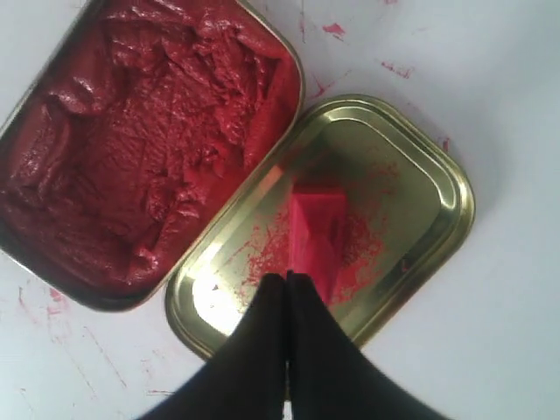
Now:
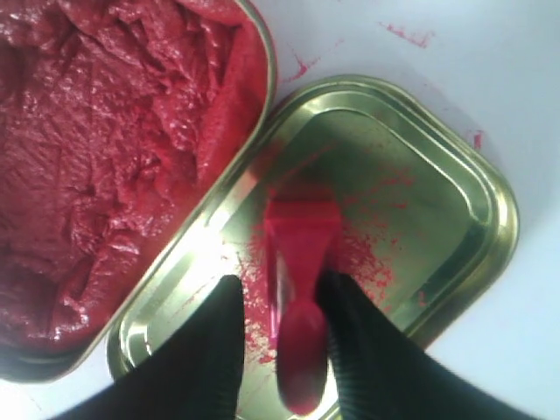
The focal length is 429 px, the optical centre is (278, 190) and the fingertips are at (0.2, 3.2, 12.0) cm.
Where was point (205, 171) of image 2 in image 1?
[250, 159]
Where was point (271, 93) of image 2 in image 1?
[300, 105]
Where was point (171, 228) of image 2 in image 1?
[223, 199]
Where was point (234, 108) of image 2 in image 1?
[274, 115]
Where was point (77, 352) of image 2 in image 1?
[146, 290]
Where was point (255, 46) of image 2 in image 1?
[290, 73]
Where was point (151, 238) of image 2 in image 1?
[209, 206]
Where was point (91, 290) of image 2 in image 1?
[162, 243]
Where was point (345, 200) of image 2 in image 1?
[348, 187]
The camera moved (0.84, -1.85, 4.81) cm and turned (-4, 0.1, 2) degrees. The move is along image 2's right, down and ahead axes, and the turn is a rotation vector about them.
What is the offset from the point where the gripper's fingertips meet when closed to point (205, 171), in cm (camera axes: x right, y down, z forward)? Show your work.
In image 1: (250, 159)
Lens distortion: small
Corrected for the turn = (250, 159) rotated by (4, -0.1, -2) degrees = (247, 130)
Disparity in x = 247 - 205 = 42 px
Pixels from centre = 247 - 278 = -31 px
Depth = (focal length * move right - pixels from centre * move ahead) / disparity = (429 * 0.84 - (-31) * 4.81) / 42 = (360.36 - (-149.11)) / 42 = 509.47 / 42 = 12.1 cm
Right of the camera = (x - centre x) * depth / focal length = (205 - 278) * 12.1 / 429 = -2.1 cm
Down from the camera = (y - centre y) * depth / focal length = (171 - 190) * 12.1 / 429 = -0.5 cm
Offset = (right, down, depth) - fingertips = (-2.1, -0.5, 12.1) - (0.2, 3.2, 12.0) = (-2.3, -3.7, 0.1) cm
Between the fingers? no
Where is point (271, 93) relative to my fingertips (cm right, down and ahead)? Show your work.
In image 1: (300, 105)
Lens distortion: small
Corrected for the turn = (300, 105) rotated by (4, -0.1, -2) degrees = (296, 73)
Disparity in x = 296 - 271 = 25 px
Pixels from centre = 296 - 278 = 18 px
Depth = (focal length * move right - pixels from centre * move ahead) / disparity = (429 * 0.84 - 18 * 4.81) / 25 = (360.36 - 86.58) / 25 = 273.78 / 25 = 11.0 cm
Right of the camera = (x - centre x) * depth / focal length = (271 - 278) * 11.0 / 429 = -0.2 cm
Down from the camera = (y - centre y) * depth / focal length = (93 - 190) * 11.0 / 429 = -2.5 cm
Offset = (right, down, depth) - fingertips = (-0.2, -2.5, 11.0) - (0.2, 3.2, 12.0) = (-0.4, -5.7, -1.0) cm
Between the fingers? no
